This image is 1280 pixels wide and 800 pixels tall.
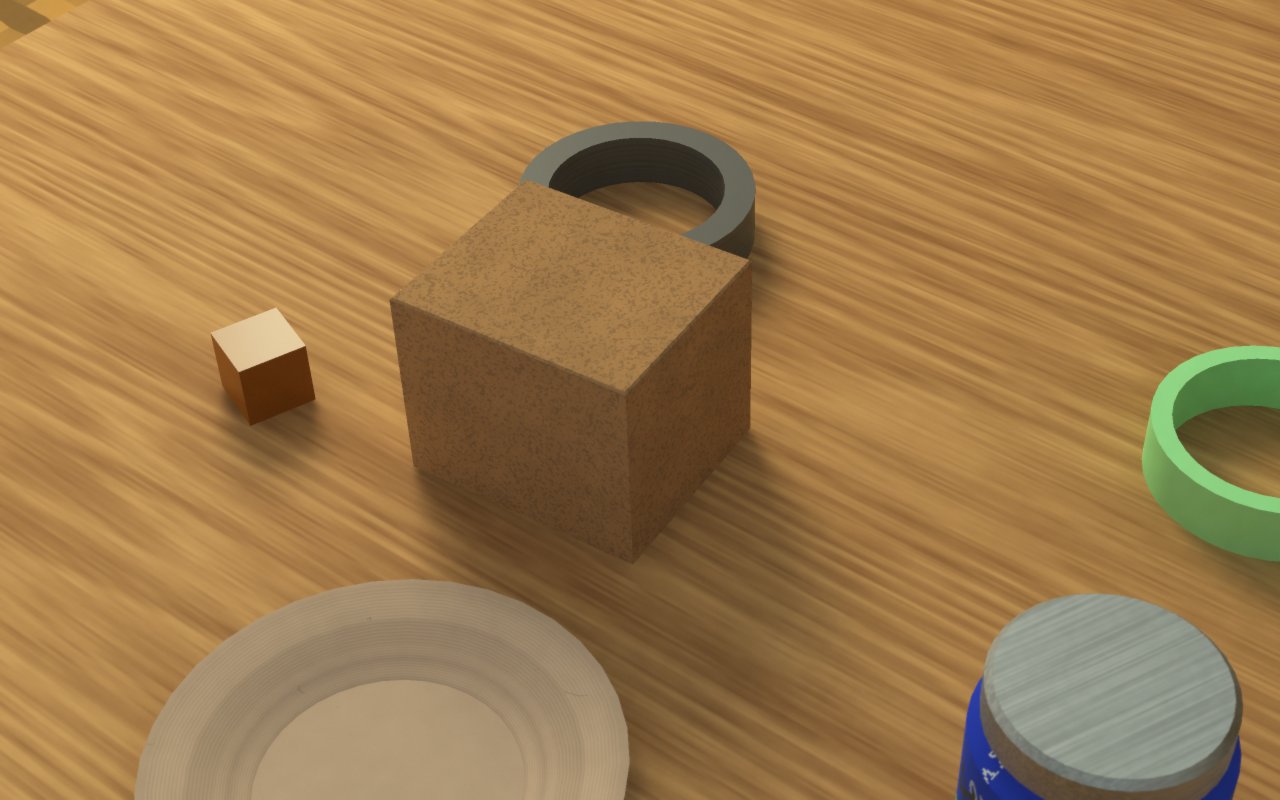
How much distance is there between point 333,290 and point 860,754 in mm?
321

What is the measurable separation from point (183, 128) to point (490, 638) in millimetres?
371

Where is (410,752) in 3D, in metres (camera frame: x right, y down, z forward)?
(-0.075, 0.116, 0.648)

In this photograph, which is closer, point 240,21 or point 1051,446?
point 1051,446

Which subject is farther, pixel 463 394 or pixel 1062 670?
pixel 463 394

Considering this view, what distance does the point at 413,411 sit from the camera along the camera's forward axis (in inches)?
28.82

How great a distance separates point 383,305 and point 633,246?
0.154 m

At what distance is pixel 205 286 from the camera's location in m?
0.841

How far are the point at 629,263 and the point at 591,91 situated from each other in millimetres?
256

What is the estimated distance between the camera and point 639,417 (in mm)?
673

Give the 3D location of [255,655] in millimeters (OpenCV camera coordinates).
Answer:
(-130, 86, 668)

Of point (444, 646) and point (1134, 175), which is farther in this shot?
point (1134, 175)

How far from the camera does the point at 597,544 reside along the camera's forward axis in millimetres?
717

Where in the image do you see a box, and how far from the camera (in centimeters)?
(576, 366), 66.8 centimeters

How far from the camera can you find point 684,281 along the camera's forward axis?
701mm

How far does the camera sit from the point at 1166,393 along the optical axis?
738 millimetres

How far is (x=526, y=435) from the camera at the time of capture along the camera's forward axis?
2.302ft

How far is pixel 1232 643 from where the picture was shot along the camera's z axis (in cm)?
67.8
